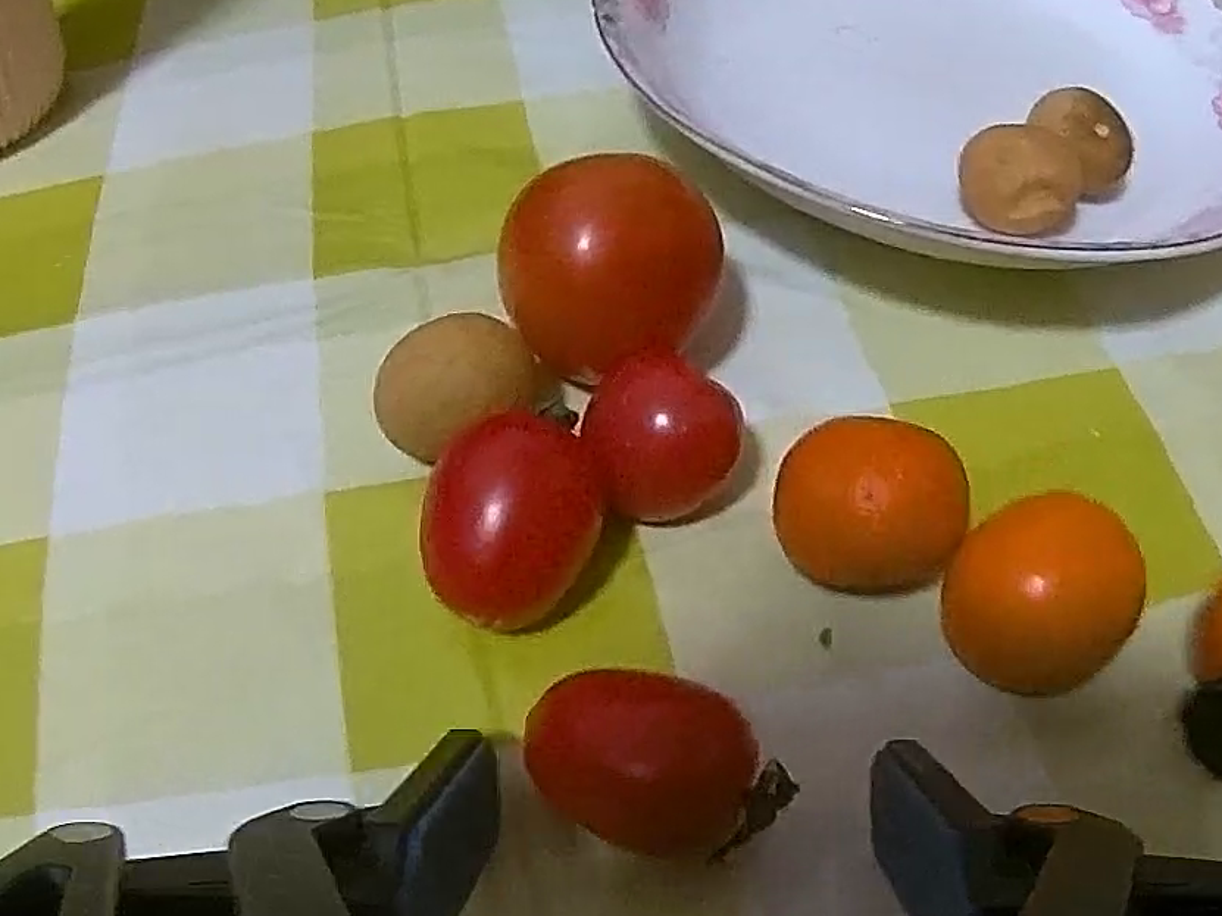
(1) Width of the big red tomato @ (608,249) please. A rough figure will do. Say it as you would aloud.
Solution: four centimetres
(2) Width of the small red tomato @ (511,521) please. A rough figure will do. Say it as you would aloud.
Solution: three centimetres
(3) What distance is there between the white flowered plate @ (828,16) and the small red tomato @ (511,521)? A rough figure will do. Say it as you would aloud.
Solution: nineteen centimetres
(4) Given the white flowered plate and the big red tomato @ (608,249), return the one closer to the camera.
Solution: the big red tomato
